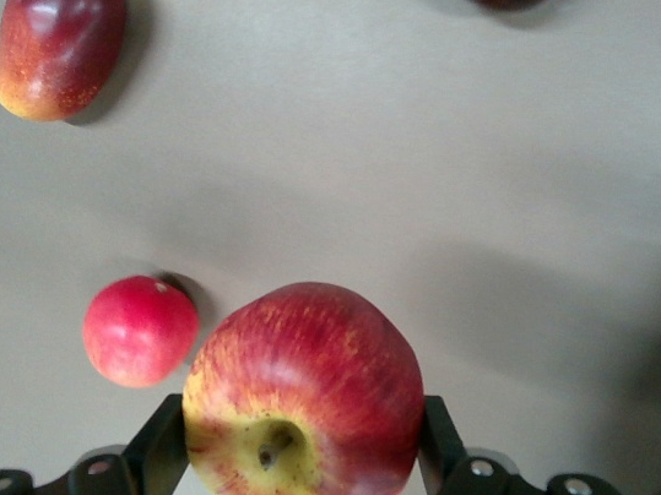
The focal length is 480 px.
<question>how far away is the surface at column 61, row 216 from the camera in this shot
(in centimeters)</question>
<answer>Somewhere near 39 cm.</answer>
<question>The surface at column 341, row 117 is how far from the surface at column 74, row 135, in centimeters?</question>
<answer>That's roughly 21 cm.</answer>
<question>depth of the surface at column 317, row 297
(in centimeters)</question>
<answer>It's 14 cm away.</answer>
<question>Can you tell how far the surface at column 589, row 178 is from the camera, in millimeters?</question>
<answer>Roughly 267 mm from the viewpoint.</answer>
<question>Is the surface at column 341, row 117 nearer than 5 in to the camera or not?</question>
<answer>No</answer>
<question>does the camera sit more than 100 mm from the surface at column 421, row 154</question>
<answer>Yes</answer>
